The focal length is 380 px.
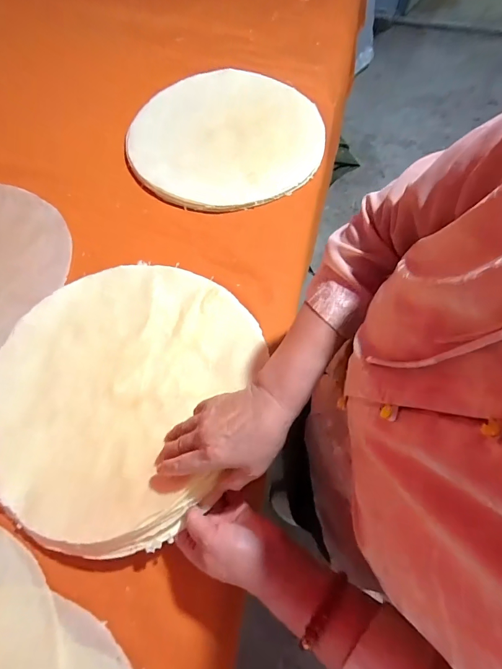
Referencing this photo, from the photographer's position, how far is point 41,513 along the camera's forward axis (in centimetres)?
43.3

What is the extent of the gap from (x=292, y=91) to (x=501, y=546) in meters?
0.873

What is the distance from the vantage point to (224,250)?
2.057 feet

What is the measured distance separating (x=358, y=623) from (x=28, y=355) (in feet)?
1.598

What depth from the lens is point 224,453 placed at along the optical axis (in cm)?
37.3

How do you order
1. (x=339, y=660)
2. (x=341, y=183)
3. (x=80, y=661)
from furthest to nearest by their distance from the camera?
(x=341, y=183) > (x=80, y=661) > (x=339, y=660)

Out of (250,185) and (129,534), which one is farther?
(250,185)

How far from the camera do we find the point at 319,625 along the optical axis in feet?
1.071

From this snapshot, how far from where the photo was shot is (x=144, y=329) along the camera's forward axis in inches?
21.61

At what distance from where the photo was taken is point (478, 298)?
0.701 feet

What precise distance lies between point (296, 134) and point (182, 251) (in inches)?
13.58

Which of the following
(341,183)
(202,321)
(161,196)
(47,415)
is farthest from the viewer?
(341,183)

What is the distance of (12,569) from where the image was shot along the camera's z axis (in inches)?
17.06

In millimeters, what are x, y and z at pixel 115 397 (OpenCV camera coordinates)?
(-177, 83, 499)

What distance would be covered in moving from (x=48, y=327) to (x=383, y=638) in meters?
0.524

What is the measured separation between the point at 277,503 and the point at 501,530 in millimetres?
1055

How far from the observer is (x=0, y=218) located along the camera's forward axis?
2.130 ft

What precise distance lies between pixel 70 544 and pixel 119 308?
30.2cm

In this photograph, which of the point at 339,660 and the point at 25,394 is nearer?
the point at 339,660

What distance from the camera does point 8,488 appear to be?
1.488ft

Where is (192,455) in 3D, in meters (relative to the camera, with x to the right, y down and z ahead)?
(-0.060, 0.124, 0.390)

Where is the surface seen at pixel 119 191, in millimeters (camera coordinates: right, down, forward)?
(-247, -270, 719)
